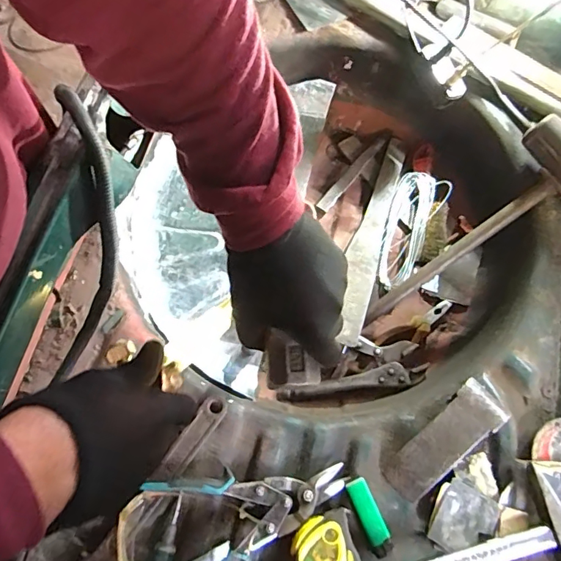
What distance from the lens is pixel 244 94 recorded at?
0.289 m

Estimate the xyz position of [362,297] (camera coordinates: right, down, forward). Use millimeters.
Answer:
(130, 27, 748)

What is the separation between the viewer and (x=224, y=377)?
27.32 inches

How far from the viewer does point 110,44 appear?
0.840 feet

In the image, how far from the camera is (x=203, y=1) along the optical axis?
0.243 metres

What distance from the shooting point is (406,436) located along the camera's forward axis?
0.574 metres

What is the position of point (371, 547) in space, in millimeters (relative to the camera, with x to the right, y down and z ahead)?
(100, 293, 521)

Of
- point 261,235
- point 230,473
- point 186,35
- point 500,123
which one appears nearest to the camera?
point 186,35

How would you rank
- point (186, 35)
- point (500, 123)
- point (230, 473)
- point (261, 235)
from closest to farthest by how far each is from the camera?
point (186, 35) → point (261, 235) → point (230, 473) → point (500, 123)

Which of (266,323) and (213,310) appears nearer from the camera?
(266,323)

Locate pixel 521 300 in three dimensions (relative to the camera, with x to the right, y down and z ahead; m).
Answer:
(0.334, 0.028, 0.659)

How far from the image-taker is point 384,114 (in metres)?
0.890

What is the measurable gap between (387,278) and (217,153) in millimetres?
527

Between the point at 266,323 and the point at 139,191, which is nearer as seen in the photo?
the point at 266,323

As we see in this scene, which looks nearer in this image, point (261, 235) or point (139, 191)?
point (261, 235)

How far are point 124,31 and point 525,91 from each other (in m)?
0.701

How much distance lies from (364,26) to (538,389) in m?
0.634

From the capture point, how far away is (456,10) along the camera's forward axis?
79.4 centimetres

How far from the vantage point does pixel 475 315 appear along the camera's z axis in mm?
765

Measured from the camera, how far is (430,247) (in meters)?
0.792

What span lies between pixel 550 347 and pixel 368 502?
12.36 inches

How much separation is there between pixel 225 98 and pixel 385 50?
61.6 centimetres

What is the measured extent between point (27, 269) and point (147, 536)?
1.090 ft
